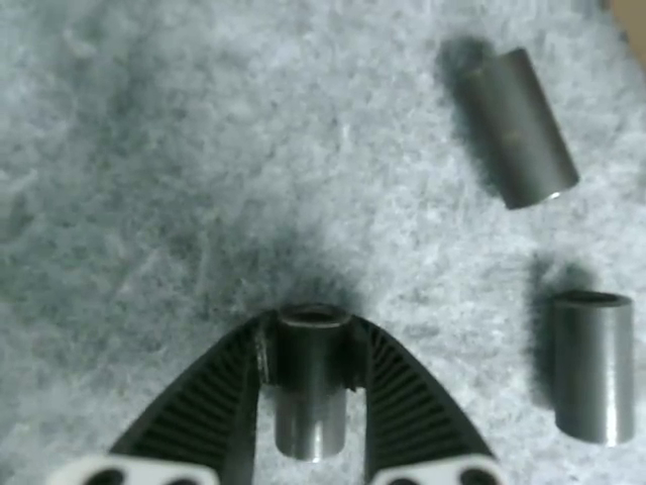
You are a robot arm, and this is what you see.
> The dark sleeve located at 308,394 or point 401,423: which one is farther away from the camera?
the dark sleeve located at 308,394
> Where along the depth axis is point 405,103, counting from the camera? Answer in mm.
around 115 mm
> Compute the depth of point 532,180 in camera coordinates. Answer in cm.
around 10.8 cm
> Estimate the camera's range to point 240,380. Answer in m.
around 0.098 m
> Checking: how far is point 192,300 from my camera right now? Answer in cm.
around 11.7 cm
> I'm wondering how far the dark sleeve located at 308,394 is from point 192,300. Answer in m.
around 0.038 m
